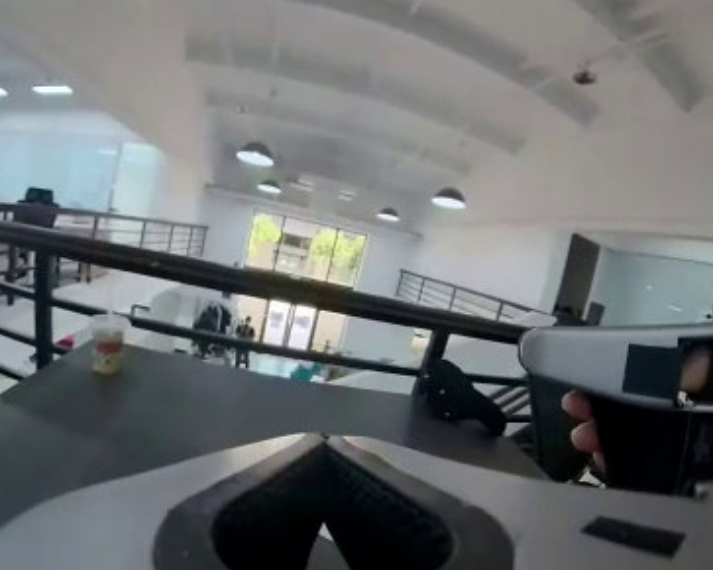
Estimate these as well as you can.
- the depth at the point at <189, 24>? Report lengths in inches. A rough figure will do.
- 107 in.
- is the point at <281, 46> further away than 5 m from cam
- No.
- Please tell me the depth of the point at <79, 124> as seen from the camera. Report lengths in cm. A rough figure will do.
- 342 cm.
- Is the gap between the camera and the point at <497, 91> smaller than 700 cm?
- Yes.
